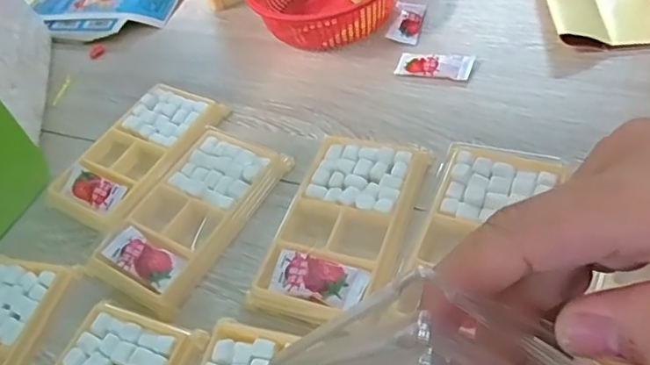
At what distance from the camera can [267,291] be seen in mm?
319

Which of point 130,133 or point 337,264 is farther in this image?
point 130,133

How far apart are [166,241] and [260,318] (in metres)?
0.09

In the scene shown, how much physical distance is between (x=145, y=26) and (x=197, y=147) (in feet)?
0.68

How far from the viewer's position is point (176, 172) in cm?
39.5

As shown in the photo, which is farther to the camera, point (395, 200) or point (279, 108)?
point (279, 108)

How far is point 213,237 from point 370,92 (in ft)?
0.54

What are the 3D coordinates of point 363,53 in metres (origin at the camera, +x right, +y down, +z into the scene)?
(0.032, -0.107, 0.458)

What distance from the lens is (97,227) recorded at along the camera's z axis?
0.39 meters

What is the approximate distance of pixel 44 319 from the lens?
34.6cm

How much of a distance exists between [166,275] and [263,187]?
0.09m

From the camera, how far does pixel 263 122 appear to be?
16.86 inches

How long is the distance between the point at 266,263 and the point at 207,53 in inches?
9.71

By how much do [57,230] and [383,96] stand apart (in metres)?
0.26

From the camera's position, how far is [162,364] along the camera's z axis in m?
0.31

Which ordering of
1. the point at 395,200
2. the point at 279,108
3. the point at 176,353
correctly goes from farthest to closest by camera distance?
the point at 279,108 → the point at 395,200 → the point at 176,353

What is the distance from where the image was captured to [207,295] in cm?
33.9

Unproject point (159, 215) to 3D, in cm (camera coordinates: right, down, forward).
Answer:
(-11.1, 2.2, 37.3)

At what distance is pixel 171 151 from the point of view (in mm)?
408

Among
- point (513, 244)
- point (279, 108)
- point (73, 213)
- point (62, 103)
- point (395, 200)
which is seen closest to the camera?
point (513, 244)

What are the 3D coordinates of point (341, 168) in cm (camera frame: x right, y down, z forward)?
(1.1, -1.0, 36.8)

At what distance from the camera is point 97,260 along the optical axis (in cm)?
35.7

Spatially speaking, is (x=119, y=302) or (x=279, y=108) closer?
(x=119, y=302)
